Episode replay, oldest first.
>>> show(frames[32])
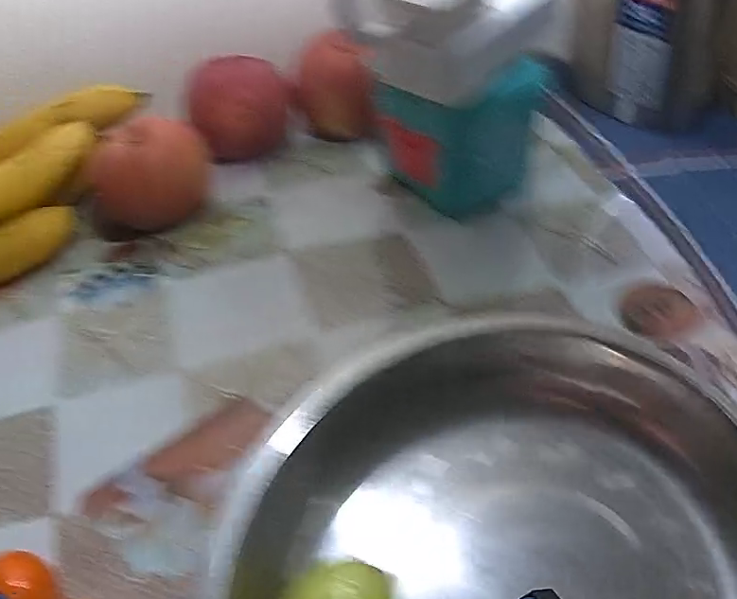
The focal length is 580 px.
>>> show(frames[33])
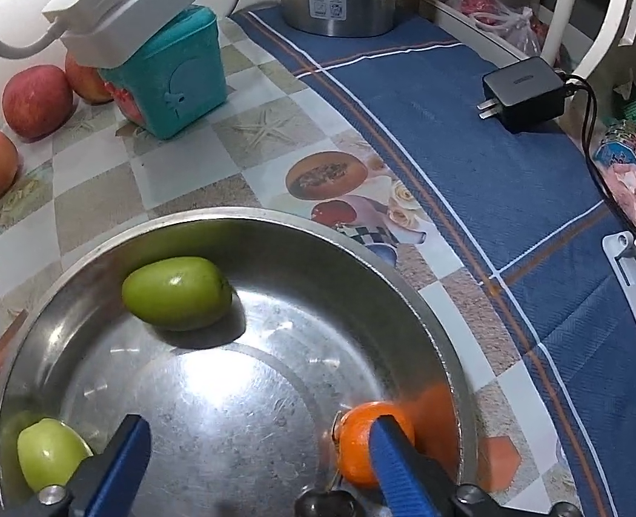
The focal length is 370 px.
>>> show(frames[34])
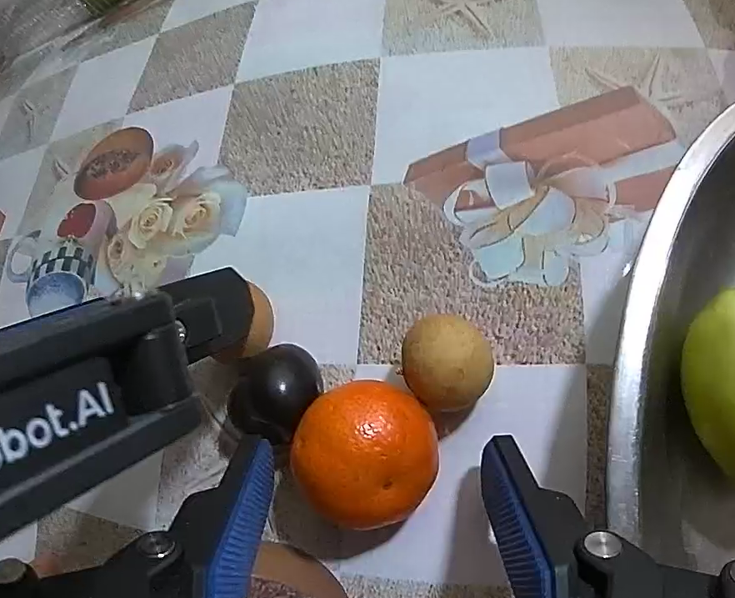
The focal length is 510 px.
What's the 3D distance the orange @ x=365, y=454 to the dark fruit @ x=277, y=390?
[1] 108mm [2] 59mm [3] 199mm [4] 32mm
[4]

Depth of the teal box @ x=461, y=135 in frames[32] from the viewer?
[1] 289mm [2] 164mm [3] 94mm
[1]

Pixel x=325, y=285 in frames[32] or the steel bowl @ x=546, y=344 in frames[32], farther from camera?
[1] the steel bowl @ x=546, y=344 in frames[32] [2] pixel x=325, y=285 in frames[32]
[2]

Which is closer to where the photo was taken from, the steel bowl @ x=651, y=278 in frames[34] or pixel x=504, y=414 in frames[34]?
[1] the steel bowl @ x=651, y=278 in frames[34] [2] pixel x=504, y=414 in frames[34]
[1]

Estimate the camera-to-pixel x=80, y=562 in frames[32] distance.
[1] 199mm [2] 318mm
[1]

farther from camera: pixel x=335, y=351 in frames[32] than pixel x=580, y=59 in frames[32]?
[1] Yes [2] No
[2]

